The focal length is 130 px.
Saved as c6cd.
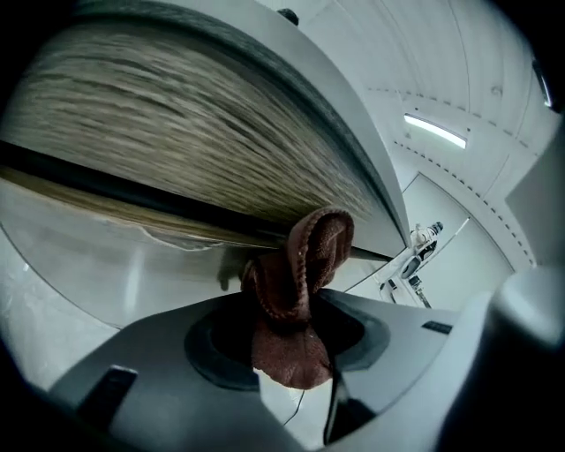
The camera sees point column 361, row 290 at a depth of 148.2 cm.
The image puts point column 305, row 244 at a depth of 8.4 cm.
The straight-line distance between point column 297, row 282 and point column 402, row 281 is 357.0 cm.
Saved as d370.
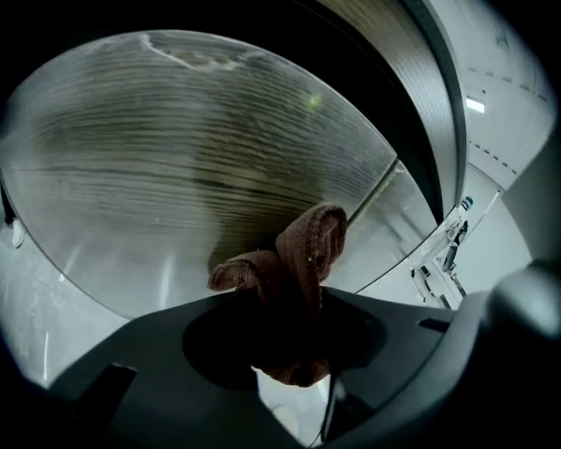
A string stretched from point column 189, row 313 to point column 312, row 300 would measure 7.3 cm.
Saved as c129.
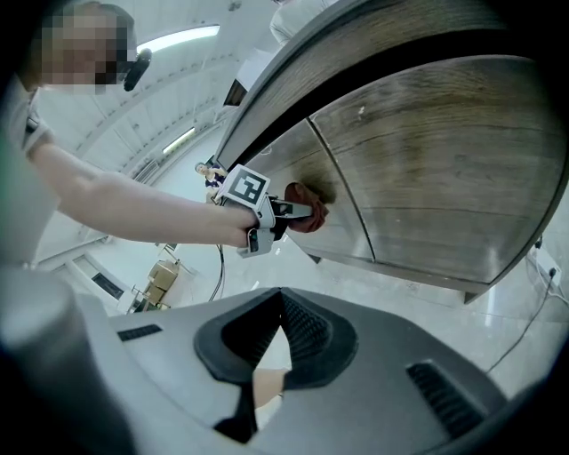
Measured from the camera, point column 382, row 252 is 32.0 cm away.
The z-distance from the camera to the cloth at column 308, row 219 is 29.3 cm.
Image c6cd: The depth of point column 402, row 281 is 227.7 cm.
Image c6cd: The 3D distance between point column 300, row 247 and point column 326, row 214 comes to 3.1 cm.
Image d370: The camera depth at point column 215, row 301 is 7.0 cm.
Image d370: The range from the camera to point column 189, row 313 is 5.7 cm.
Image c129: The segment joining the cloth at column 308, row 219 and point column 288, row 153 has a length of 14.3 cm.
